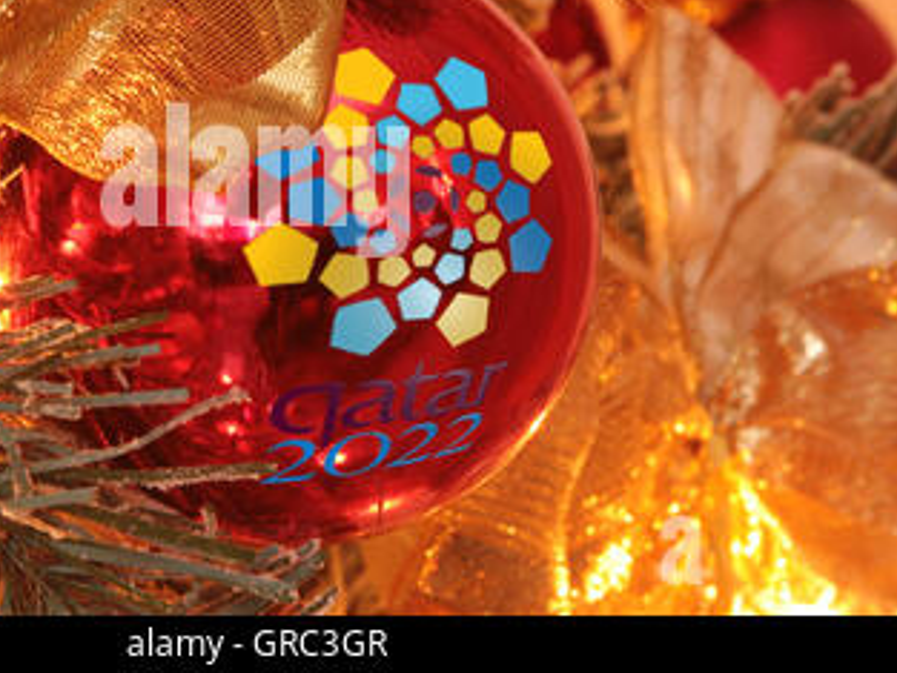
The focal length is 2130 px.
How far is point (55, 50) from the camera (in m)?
0.27
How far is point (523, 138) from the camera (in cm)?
28.8
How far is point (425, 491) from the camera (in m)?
0.29
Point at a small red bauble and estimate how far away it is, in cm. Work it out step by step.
Location: (353, 270)
Edge pixels: (153, 465), (554, 81)
Size in the image = sqrt((554 - 153)^2 + (465 - 81)^2) = 555 px
Physical size ≈ 7.3 cm
Distance from the camera = focal length * physical size / size in the image = 2130 * 7.3 / 555 = 28.0 cm
